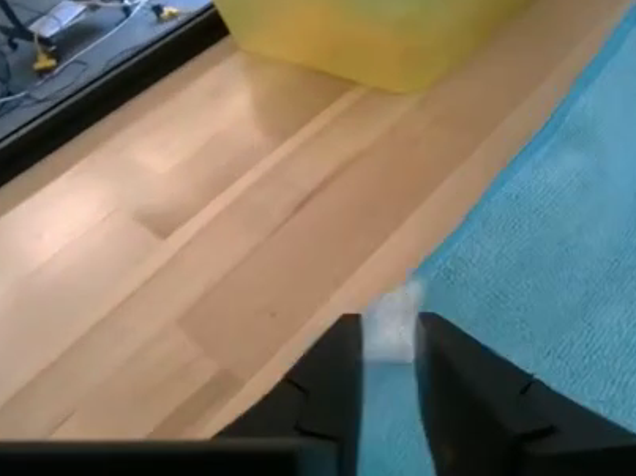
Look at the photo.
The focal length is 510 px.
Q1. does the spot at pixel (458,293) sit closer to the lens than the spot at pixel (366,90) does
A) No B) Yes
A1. B)

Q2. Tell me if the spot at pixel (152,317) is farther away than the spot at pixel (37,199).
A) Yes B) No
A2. B)

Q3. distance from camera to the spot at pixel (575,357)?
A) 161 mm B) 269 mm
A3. A)

